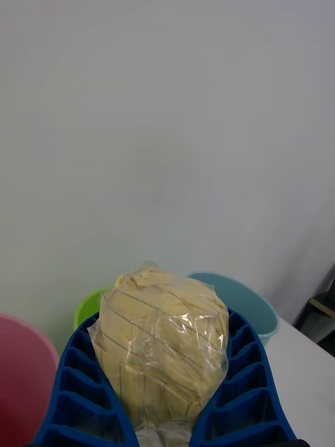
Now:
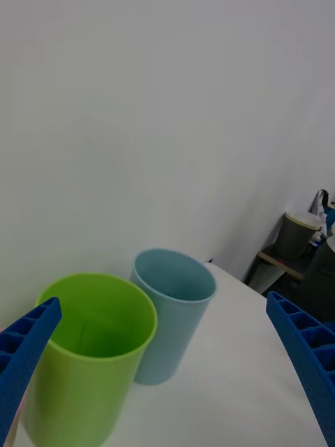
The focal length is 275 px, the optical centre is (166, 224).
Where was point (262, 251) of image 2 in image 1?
[315, 299]
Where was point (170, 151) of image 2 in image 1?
[230, 169]
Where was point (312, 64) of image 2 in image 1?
out of view
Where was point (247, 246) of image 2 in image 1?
[299, 289]
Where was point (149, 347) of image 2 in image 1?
hidden
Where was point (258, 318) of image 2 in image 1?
[317, 373]
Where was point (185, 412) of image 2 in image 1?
out of view
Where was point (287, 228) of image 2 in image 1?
out of view
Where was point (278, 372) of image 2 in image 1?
out of view
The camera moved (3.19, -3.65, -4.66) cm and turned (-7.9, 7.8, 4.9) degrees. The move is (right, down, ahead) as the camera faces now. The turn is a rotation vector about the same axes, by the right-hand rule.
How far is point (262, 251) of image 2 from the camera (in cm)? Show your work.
In image 1: (315, 299)
Lens distortion: small
Corrected for the turn = (315, 299) rotated by (7.9, -7.8, -4.9) degrees = (271, 246)
Parallax in x = 271 - 262 = 9 px, too small to triangulate
Depth ~ 160.7 cm
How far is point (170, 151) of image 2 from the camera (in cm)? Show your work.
In image 1: (230, 169)
Lens distortion: small
Corrected for the turn = (230, 169) rotated by (7.9, -7.8, -4.9) degrees = (187, 126)
Parallax in y = 126 - 151 = -25 px
Pixels from centre = 126 - 224 = -98 px
Depth = (focal length * move down - pixels from centre * move ahead) / parallax = (275 * (-3.65) - (-98) * (-4.66)) / (-25) = (-1003.75 - 456.68) / (-25) = -1460.43 / (-25) = 58.4 cm
